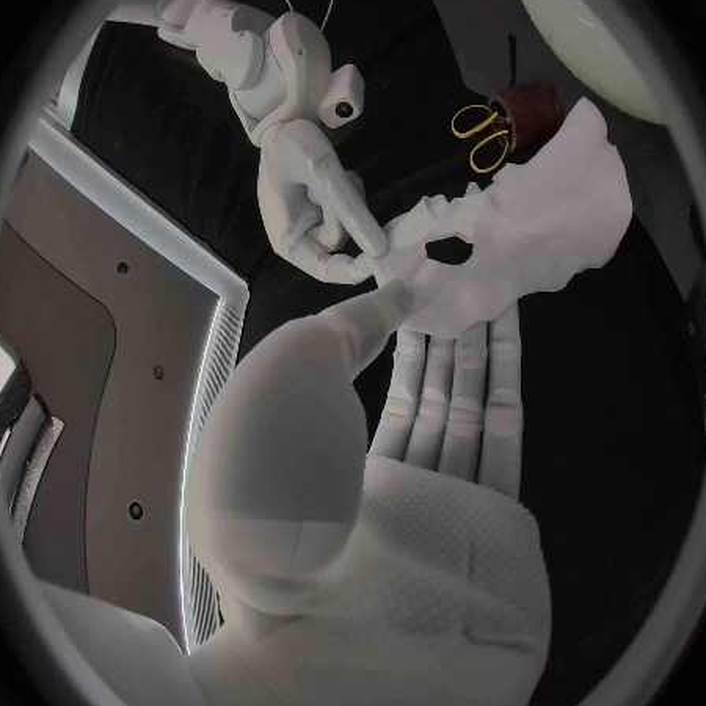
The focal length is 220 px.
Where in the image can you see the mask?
(535, 232)

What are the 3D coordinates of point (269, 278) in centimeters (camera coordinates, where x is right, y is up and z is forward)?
(-57.7, 41.0, 136.5)

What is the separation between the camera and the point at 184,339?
39.47 inches

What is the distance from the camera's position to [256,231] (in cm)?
128.4

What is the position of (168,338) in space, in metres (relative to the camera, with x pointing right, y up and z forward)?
(-1.021, 0.070, 0.920)

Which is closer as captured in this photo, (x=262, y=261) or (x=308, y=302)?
(x=308, y=302)

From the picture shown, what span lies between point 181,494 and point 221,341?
0.758m

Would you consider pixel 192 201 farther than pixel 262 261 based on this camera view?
No

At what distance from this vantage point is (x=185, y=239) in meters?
1.112

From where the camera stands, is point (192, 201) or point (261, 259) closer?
point (192, 201)

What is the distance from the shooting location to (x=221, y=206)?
42.84 inches

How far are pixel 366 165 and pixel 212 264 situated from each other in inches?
45.11

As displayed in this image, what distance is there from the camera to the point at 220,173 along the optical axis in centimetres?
92.9

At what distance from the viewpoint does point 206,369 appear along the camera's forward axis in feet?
3.496

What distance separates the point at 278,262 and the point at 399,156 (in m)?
0.930

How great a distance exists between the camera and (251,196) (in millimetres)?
1091

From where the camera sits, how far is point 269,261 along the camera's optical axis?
1.393 meters

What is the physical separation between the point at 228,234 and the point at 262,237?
254 mm
